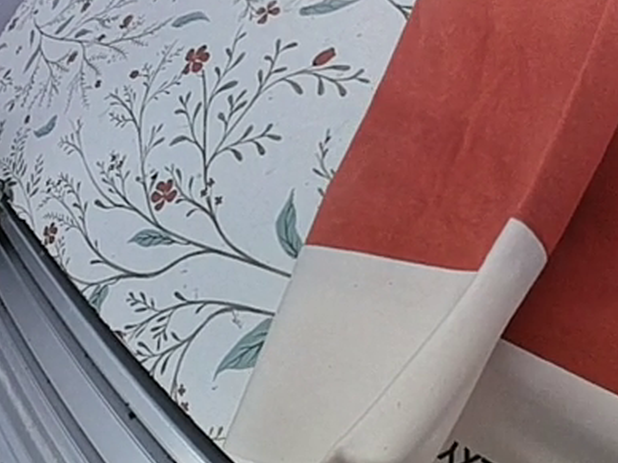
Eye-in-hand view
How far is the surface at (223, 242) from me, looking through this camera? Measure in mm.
The camera is 218 mm from the surface at (223, 242).
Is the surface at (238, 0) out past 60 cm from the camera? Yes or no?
no
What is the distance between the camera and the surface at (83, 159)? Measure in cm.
29.4 cm from the camera.
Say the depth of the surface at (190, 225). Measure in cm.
Its depth is about 23.1 cm.
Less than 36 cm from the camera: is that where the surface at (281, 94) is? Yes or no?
yes
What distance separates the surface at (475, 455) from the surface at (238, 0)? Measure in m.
Around 0.246 m.
